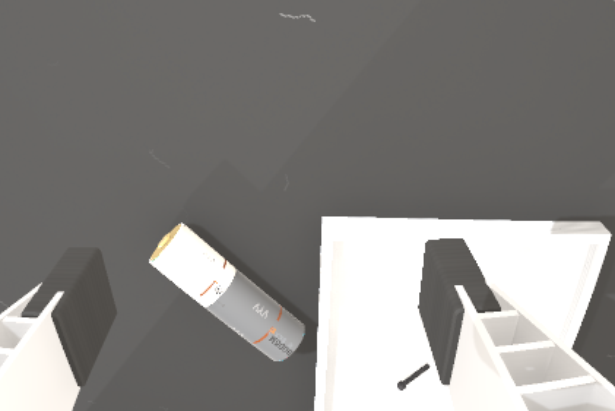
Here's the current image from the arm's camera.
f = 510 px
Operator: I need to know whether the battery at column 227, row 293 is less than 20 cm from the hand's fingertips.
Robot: Yes
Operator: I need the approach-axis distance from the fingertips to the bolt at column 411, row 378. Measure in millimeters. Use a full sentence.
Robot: To be level with the bolt at column 411, row 378, the gripper must still advance 81 mm.
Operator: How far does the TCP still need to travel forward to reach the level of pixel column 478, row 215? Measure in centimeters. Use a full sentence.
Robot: Pixel column 478, row 215 lies ahead of the gripper tips, along the gripper axis, by 8.6 cm.
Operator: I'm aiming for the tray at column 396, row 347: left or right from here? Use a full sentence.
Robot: From the hand's current position, the tray at column 396, row 347 is to the right.
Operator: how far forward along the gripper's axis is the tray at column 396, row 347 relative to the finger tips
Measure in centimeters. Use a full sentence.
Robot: The fingertips would come level with the tray at column 396, row 347 after a forward move of 8.4 cm.
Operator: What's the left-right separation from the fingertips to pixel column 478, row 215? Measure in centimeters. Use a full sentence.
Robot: Taken left-right from the claw, pixel column 478, row 215 is located 8.2 cm to the right.
